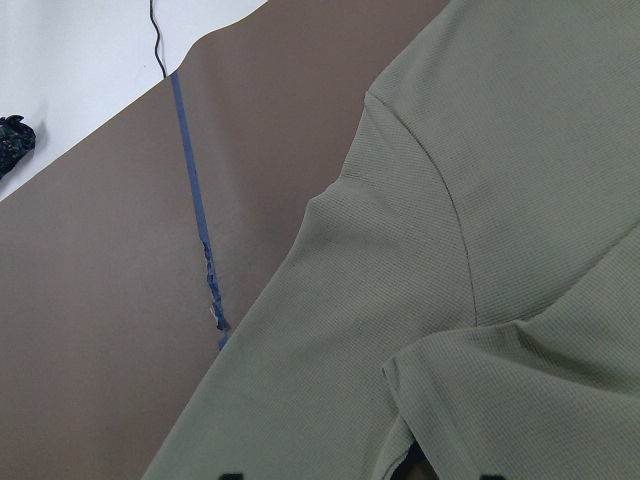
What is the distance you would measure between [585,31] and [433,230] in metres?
0.15

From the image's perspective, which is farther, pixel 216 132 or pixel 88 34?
pixel 88 34

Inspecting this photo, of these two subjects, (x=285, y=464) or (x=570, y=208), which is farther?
(x=285, y=464)

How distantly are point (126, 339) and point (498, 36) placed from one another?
390 mm

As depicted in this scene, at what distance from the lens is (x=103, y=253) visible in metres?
0.47

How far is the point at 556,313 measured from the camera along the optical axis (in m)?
0.25

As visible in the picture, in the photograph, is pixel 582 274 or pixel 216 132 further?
pixel 216 132

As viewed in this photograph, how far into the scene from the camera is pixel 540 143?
0.929 feet

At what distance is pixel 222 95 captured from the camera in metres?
0.43

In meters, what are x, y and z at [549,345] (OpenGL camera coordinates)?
(0.126, -0.059, -0.254)

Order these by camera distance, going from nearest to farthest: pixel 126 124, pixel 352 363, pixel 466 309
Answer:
pixel 466 309 → pixel 352 363 → pixel 126 124

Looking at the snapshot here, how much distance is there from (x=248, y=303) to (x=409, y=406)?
0.504 ft

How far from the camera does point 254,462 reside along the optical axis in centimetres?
32.6

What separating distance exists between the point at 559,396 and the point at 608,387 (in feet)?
0.08

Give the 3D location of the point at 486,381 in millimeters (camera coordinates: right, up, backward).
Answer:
(89, -78, -250)

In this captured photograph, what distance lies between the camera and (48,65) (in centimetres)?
83.8

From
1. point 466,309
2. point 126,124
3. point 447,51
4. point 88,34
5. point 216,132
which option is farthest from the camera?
point 88,34

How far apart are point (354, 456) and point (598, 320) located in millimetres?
165

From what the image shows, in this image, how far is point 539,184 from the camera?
278 millimetres

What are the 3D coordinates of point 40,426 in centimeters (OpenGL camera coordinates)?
(-27.4, -18.3, -44.9)

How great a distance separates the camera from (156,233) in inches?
17.09

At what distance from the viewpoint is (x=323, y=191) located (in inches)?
13.93

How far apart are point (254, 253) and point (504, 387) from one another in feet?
0.68
